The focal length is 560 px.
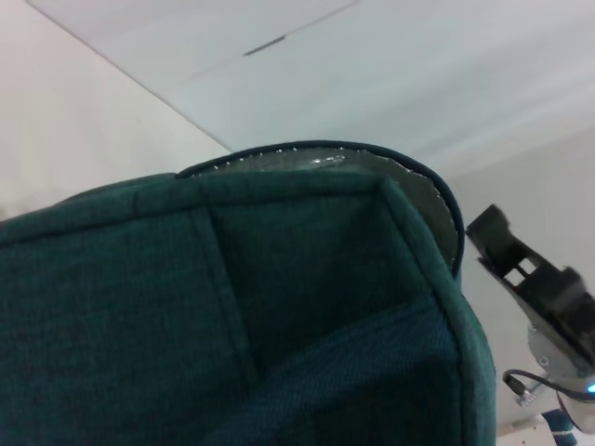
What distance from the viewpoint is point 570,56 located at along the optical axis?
0.850 meters

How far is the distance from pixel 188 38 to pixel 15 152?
0.217m

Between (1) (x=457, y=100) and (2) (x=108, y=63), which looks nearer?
(2) (x=108, y=63)

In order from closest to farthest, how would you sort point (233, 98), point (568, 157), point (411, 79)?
point (233, 98) < point (411, 79) < point (568, 157)

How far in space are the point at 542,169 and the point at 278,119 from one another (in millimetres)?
1026

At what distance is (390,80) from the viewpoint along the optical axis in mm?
718

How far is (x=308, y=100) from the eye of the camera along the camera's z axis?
700 millimetres

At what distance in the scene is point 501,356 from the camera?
60.47 inches

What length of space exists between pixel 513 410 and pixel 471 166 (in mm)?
665

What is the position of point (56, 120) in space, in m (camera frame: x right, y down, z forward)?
(-0.158, -0.071, 0.385)

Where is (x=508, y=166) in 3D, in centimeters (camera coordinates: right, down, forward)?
(57.4, -15.6, 151.3)

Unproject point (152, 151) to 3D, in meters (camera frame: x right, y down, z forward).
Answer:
(-0.129, -0.068, 0.526)

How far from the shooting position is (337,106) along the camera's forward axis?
0.747 meters

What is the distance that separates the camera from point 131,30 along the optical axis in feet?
1.511

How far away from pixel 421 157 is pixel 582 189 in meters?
0.583

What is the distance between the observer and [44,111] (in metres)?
0.375

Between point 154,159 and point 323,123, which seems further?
point 323,123

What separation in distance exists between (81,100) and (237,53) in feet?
0.561

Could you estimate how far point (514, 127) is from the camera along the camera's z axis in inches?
46.47

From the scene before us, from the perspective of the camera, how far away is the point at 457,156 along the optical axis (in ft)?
4.151

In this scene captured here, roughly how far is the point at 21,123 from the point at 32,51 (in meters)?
0.070

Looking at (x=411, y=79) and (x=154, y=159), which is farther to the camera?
(x=411, y=79)

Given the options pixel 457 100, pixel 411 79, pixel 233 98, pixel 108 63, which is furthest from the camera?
pixel 457 100
